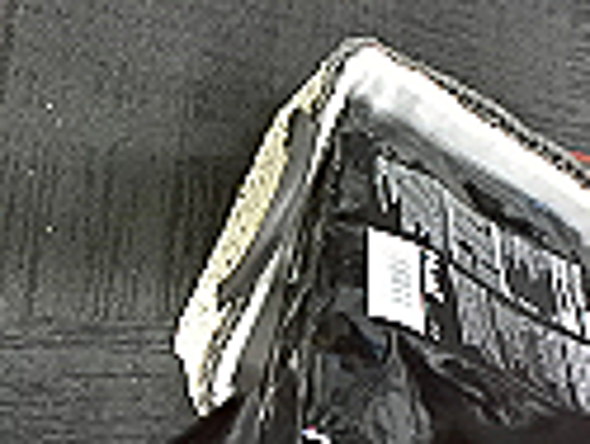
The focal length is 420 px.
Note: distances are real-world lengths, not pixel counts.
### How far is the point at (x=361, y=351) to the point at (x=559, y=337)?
About 195 mm.

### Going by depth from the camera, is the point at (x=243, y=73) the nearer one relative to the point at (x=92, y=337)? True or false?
False.

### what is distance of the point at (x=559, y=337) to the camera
About 297 mm.

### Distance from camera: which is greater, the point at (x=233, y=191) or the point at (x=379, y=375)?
The point at (x=233, y=191).

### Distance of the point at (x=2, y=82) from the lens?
About 389 mm.

